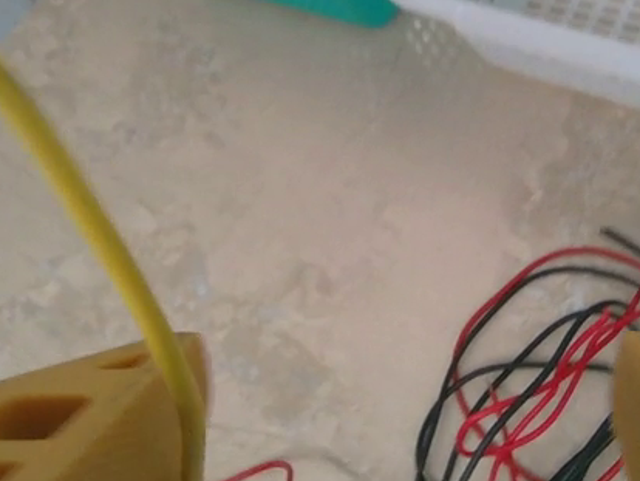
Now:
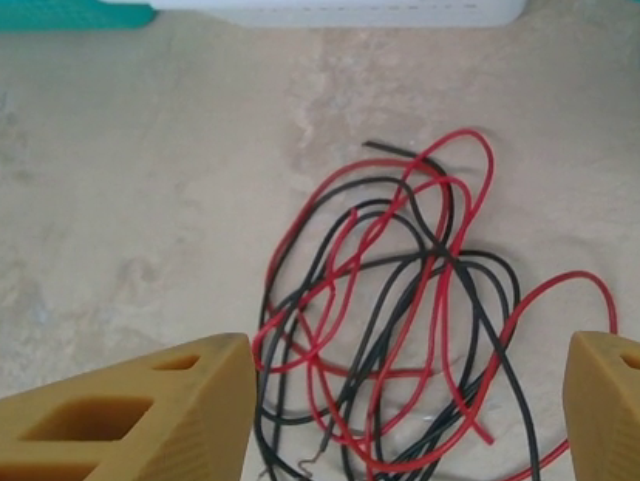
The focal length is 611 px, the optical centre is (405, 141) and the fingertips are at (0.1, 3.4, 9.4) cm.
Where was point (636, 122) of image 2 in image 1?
out of view
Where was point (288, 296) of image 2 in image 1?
[480, 368]
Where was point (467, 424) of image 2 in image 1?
out of view
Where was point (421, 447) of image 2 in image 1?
out of view
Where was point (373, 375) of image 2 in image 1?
out of view
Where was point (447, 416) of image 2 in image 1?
out of view
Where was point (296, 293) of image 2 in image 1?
[491, 368]
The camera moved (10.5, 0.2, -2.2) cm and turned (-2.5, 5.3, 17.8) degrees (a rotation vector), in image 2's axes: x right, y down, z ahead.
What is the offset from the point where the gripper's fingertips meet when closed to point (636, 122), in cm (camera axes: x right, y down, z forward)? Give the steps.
In image 1: out of view, so can't triangulate
Depth by eye ≈ 31.3 cm
Right of the camera = (x - centre x) · depth / focal length = (636 - 405) · 31.3 / 611 = 11.8 cm
Down from the camera = (y - centre y) · depth / focal length = (122 - 141) · 31.3 / 611 = -1.0 cm
From the fingertips = (right, down, depth) - fingertips = (11.8, -1.0, 31.3) - (0.1, 3.4, 9.4) = (11.7, -4.4, 21.9) cm
If I closed now, would that point be between the fingertips? no
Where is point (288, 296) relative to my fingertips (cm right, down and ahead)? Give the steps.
In image 1: (480, 368)
Lens distortion: small
With the camera's turn undone = (480, 368) rotated by (2.5, -5.3, -17.8) degrees = (483, 312)
Parallax in x = 483 - 288 = 195 px
Pixels from centre = 483 - 405 = 78 px
Depth = (focal length · move right - pixels from centre · move ahead) / parallax = (611 · 10.5 - 78 · (-2.2)) / 195 = (6415.5 - (-171.6)) / 195 = 6587.1 / 195 = 33.8 cm
Right of the camera = (x - centre x) · depth / focal length = (288 - 405) · 33.8 / 611 = -6.5 cm
Down from the camera = (y - centre y) · depth / focal length = (296 - 141) · 33.8 / 611 = 8.6 cm
From the fingertips = (right, down, depth) - fingertips = (-6.5, 8.6, 33.8) - (0.1, 3.4, 9.4) = (-6.6, 5.2, 24.4) cm
If I closed now, would that point be between the fingertips? no
